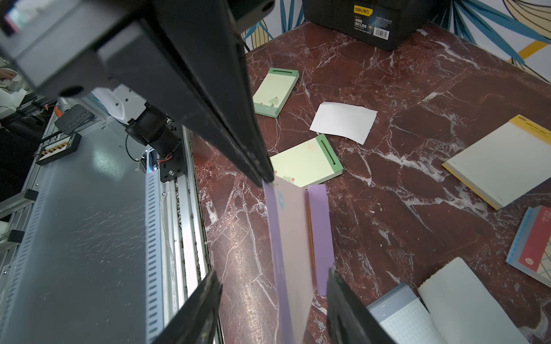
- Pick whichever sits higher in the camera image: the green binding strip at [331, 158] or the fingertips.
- The green binding strip at [331, 158] is higher in the camera image.
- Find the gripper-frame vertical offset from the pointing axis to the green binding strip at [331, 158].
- The up/down move of the end effector in its own frame that lines it up with the green binding strip at [331, 158] is 0.066 m down.
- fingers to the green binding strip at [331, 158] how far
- The green binding strip at [331, 158] is located 0.324 m from the end effector's fingertips.
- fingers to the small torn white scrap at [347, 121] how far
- The small torn white scrap at [347, 121] is located 0.405 m from the end effector's fingertips.
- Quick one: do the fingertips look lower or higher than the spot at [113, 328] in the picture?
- The fingertips are higher in the picture.
